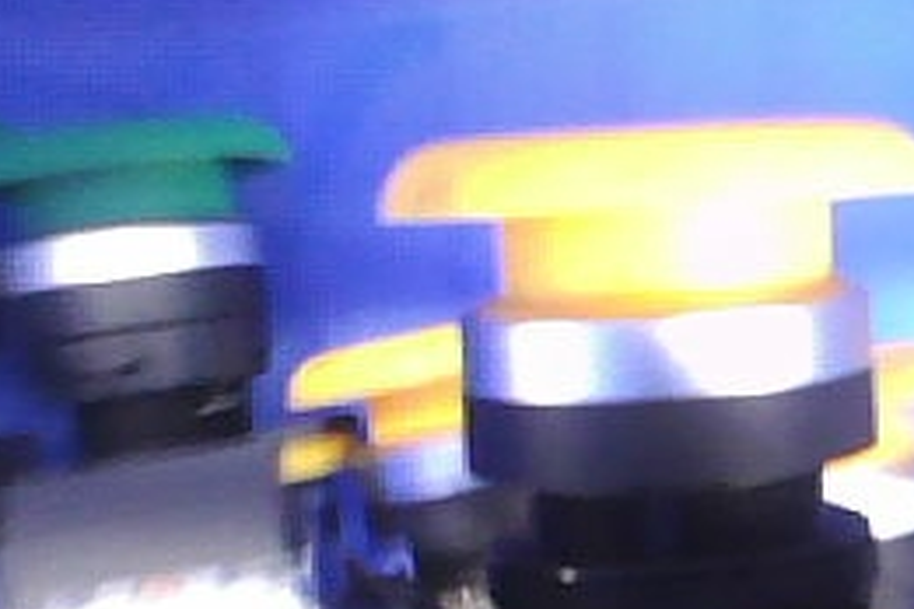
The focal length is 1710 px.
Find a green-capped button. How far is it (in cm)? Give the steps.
Pixel: (145, 166)
Edge pixels: (120, 124), (129, 222)
Size in pixels = sqrt((129 - 120)^2 + (222 - 124)^2) = 98 px
Physical size: about 1.2 cm
Depth = focal length * physical size / size in pixels = 1710 * 1.2 / 98 = 20.9 cm
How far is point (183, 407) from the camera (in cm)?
20.8
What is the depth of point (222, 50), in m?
0.23
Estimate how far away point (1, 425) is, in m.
0.21
